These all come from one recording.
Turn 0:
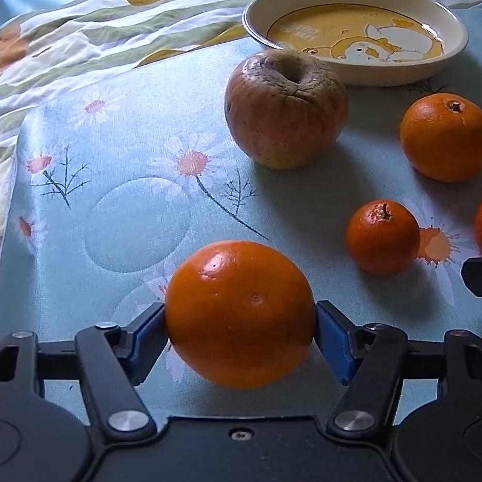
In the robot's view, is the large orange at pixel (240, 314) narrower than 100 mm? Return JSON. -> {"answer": true}
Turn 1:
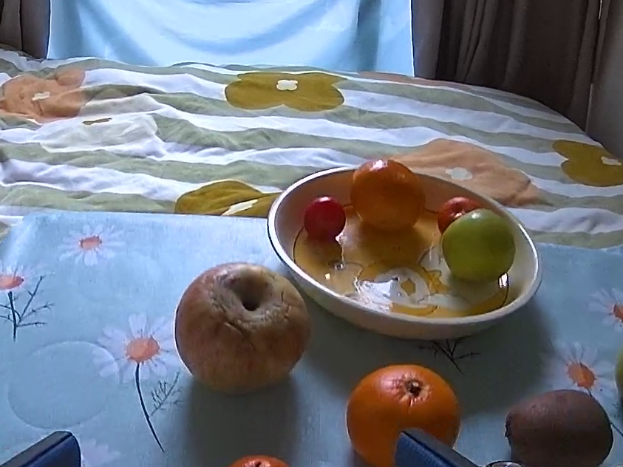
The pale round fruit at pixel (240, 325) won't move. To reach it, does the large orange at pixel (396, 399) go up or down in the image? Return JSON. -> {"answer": "up"}
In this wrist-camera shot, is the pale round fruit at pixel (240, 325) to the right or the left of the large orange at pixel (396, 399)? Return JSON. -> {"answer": "left"}
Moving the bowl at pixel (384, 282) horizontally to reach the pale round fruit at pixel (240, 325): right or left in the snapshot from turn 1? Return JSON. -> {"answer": "left"}
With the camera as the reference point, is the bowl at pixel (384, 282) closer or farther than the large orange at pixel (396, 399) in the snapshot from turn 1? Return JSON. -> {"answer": "farther"}
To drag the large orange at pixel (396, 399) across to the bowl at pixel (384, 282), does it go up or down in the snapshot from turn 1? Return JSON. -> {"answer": "up"}
